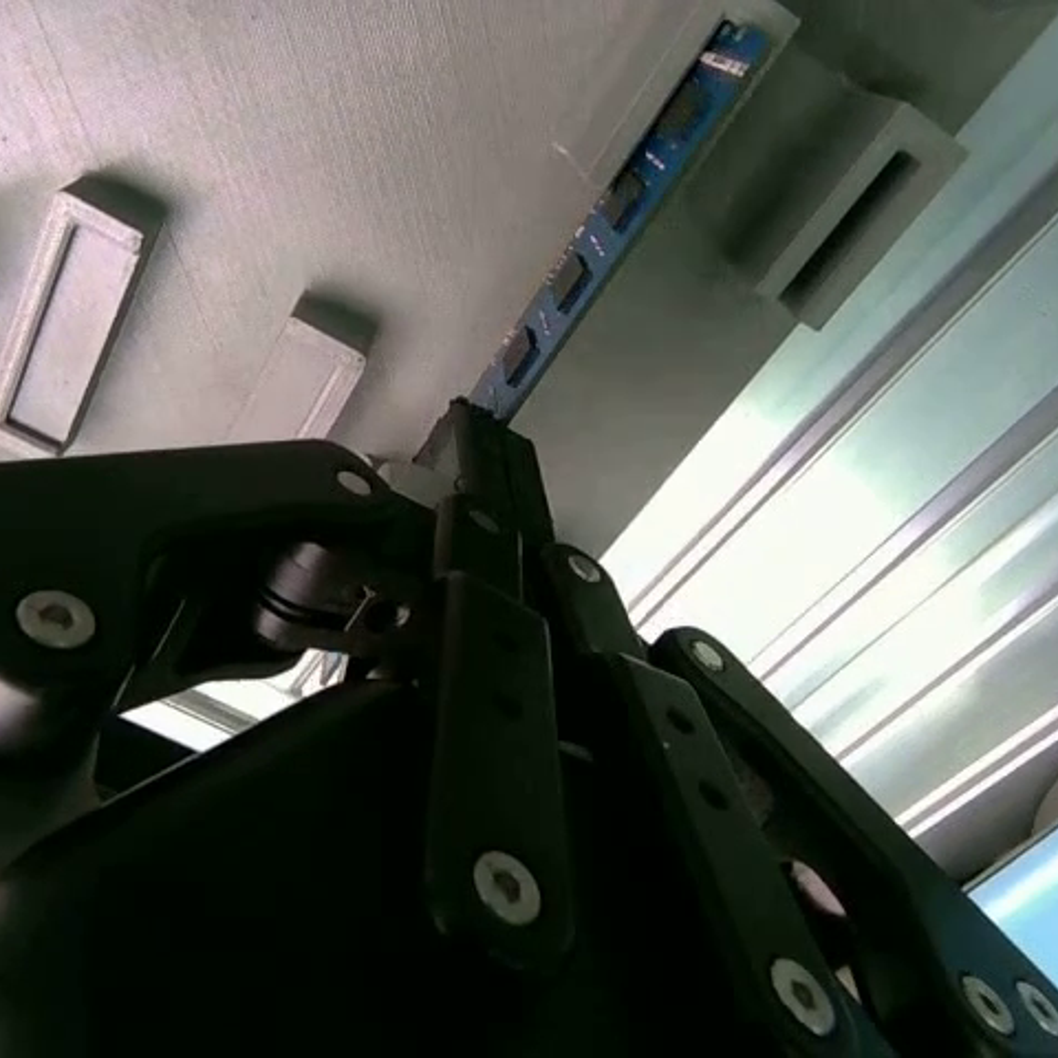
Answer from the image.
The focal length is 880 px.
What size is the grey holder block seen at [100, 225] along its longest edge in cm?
Best guess, 5.9 cm.

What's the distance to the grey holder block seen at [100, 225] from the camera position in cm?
It's about 16.0 cm away.

